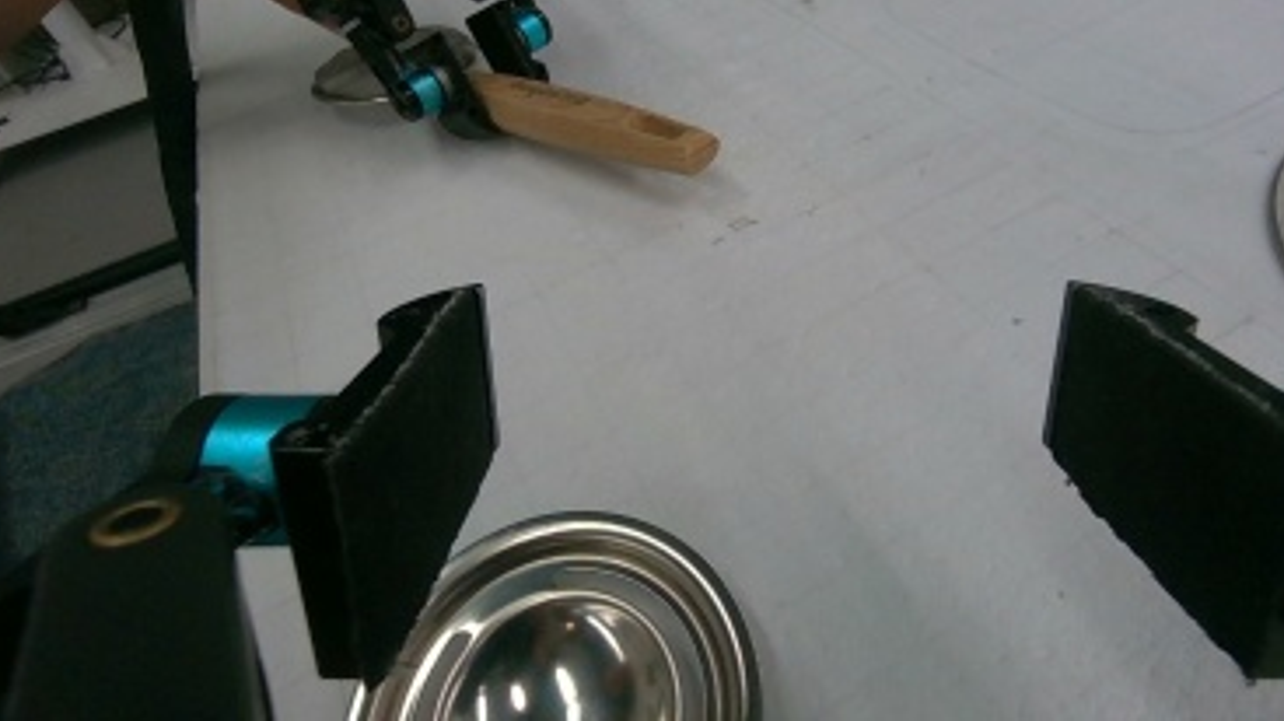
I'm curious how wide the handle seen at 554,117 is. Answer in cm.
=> About 2.0 centimeters across.
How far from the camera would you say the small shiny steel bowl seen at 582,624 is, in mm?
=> Looks like 144 millimeters.
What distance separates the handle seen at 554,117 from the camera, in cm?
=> Estimated at 25.8 centimeters.
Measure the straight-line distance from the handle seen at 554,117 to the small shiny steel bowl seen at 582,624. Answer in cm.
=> 17.0 centimeters
